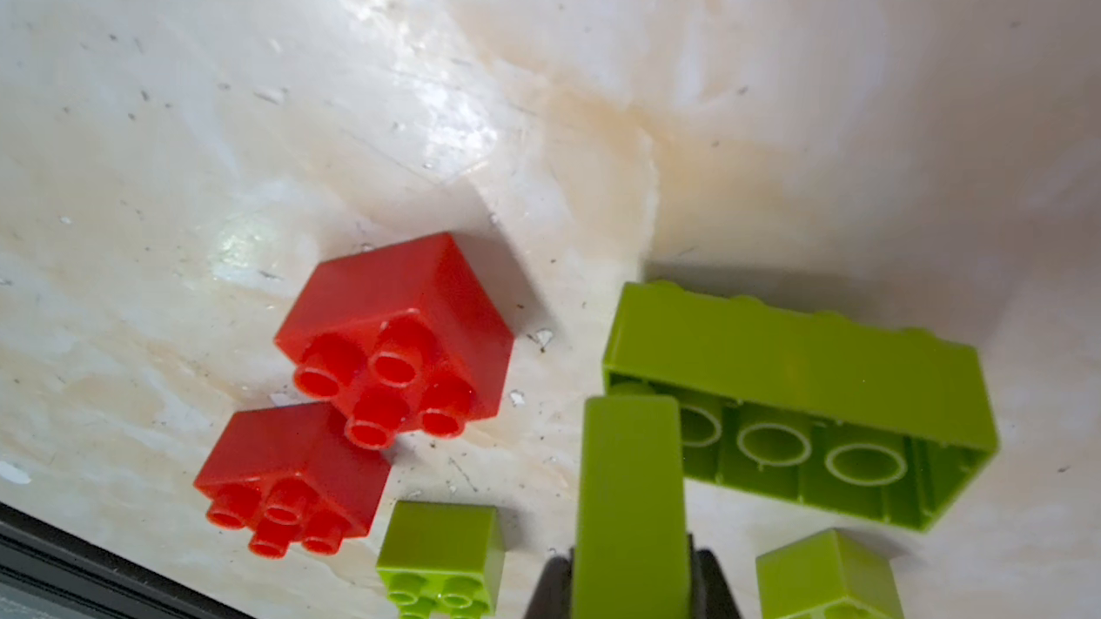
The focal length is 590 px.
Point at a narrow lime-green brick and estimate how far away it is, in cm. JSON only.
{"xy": [627, 475], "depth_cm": 8.6}
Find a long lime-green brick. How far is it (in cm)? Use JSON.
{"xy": [802, 366], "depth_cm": 10.2}
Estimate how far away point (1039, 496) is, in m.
0.166
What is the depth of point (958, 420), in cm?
10.0
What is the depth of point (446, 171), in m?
0.105
